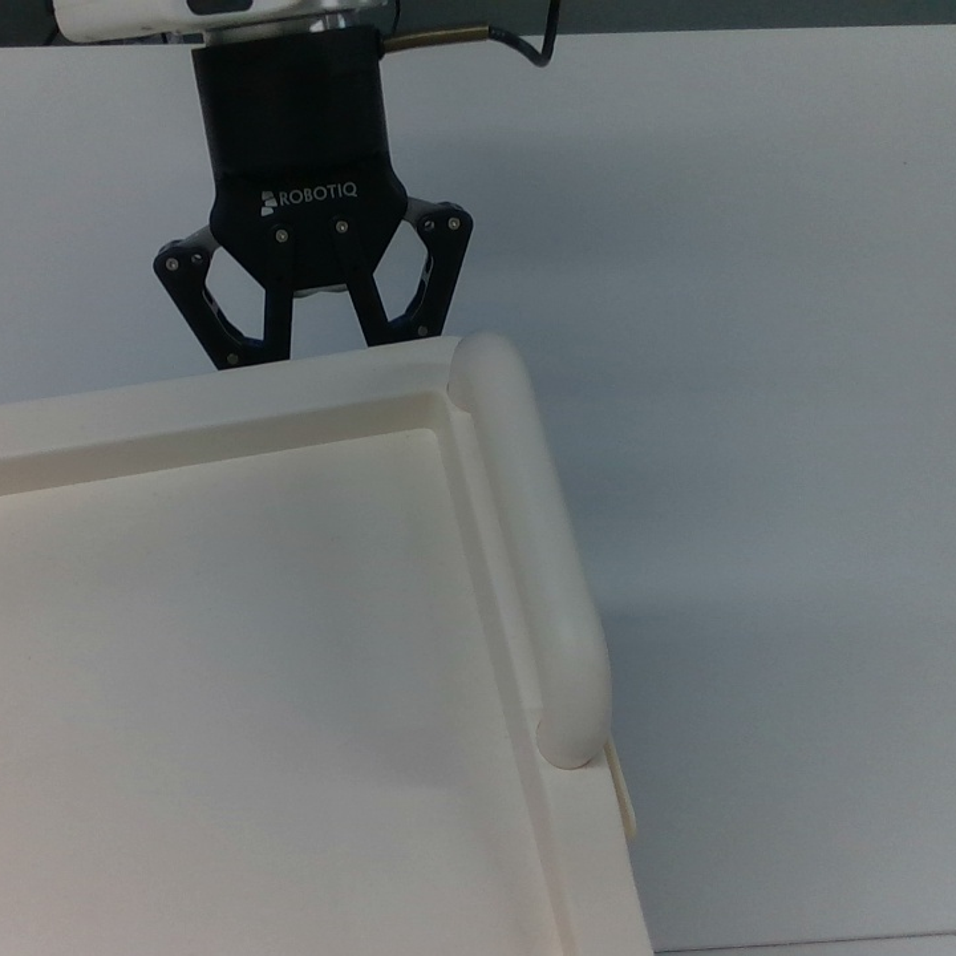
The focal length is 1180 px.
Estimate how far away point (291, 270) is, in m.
0.49
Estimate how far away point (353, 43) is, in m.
0.46
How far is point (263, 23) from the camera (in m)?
0.45
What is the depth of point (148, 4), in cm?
40.0
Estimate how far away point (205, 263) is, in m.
0.50
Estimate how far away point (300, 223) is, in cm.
49.3
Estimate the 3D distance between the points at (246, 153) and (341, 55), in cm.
5.2
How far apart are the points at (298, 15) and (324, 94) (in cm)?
3.1
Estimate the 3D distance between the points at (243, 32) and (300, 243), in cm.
8.6
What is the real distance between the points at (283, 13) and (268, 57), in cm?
1.7
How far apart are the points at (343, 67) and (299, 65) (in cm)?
1.8
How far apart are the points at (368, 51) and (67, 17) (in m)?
0.12
